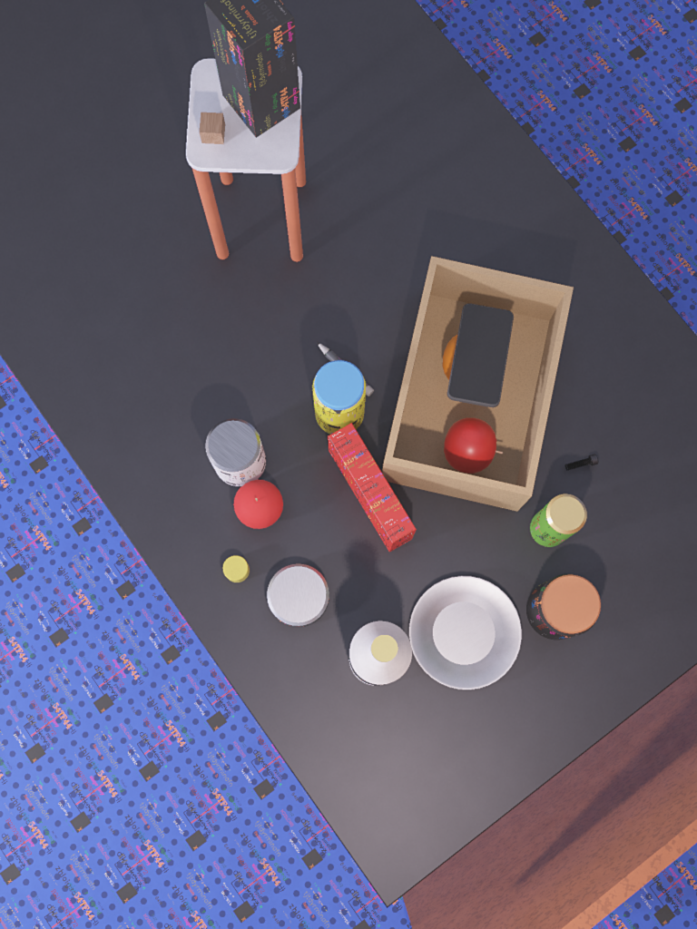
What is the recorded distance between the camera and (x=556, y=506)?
4.679 ft

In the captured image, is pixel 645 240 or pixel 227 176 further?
pixel 645 240

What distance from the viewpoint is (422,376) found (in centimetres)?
159.9

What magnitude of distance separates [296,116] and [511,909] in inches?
42.19

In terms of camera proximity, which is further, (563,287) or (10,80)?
(10,80)

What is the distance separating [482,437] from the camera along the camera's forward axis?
150.1 cm

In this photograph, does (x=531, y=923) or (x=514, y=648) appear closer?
(x=531, y=923)

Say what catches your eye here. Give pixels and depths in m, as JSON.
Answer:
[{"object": "plate", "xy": [465, 632], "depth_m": 1.520}]

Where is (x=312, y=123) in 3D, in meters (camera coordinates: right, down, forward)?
(-0.055, -0.525, 1.685)

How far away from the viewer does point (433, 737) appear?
1.50m

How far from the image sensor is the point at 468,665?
1510 mm

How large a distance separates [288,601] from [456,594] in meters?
0.24

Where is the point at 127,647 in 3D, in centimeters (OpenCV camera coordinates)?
(-43.3, 35.8, 214.1)

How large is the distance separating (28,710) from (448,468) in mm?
1049

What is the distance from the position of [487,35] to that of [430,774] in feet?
5.49

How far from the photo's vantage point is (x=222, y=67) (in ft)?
4.20

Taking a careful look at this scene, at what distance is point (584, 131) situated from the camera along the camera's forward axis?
7.796 ft

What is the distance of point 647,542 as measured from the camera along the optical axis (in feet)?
5.09
